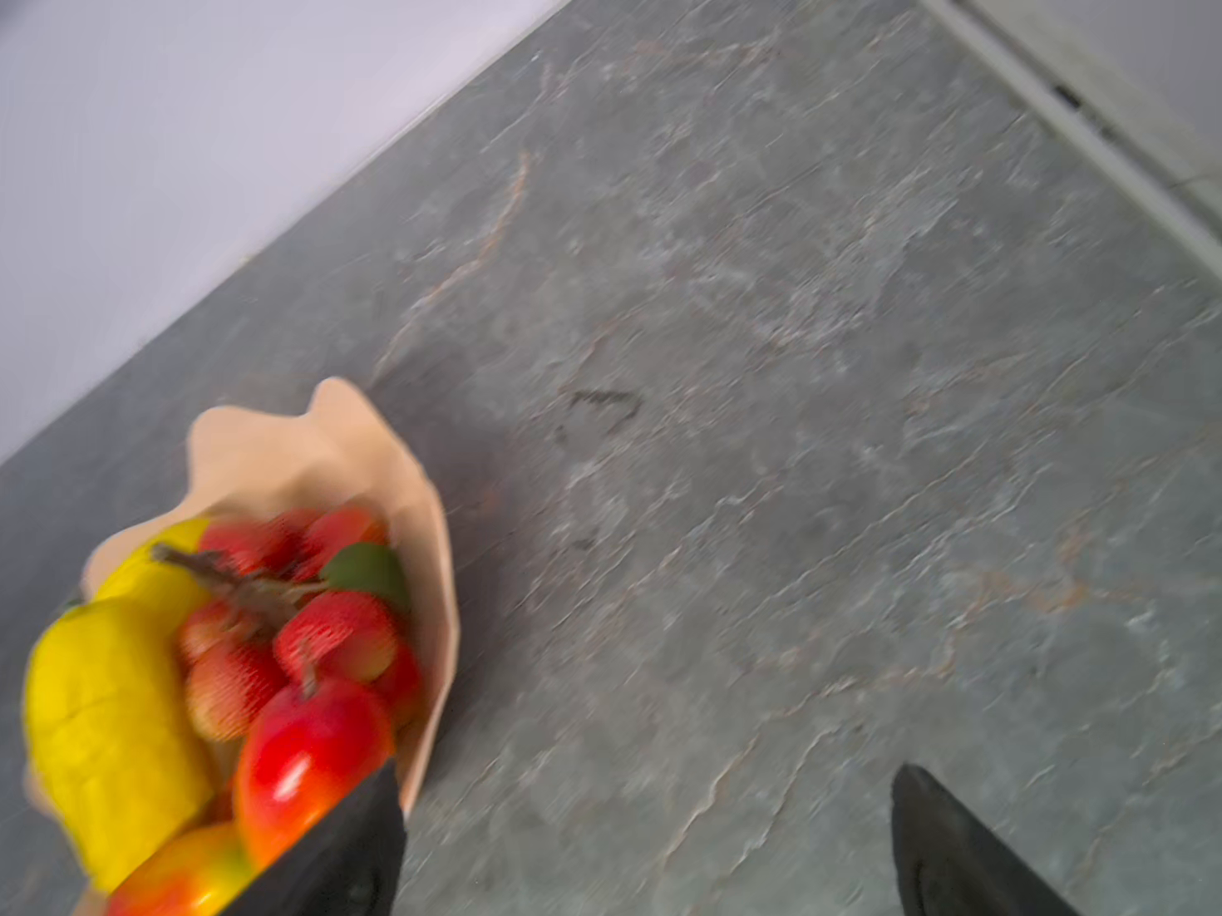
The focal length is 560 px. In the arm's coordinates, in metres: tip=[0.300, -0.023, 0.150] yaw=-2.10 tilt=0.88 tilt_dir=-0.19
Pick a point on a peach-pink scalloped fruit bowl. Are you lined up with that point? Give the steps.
Peach-pink scalloped fruit bowl: at (272, 450)
Spot straight below the gripper: (775, 740)
Gap right in the picture ~ -0.251 m
Gap up in the picture ~ 0.136 m
Picture right, in the arm's axes = (cos(yaw), sin(yaw)) = (cos(-2.10), sin(-2.10)) = (-0.505, -0.863)
Picture up, in the arm's axes = (-sin(yaw), cos(yaw)) = (0.863, -0.505)
Move = gap right * picture right + gap up * picture up = -0.251 * (-0.505, -0.863) + 0.136 * (0.863, -0.505) = (0.244, 0.148) m
Target = tip + move = (0.300, -0.023) + (0.244, 0.148) = (0.544, 0.125) m
Distance to move = sqrt(0.244**2 + 0.148**2) = 0.285 m
Lined up (within 0.02 m)? 0.285 >= 0.02, so no
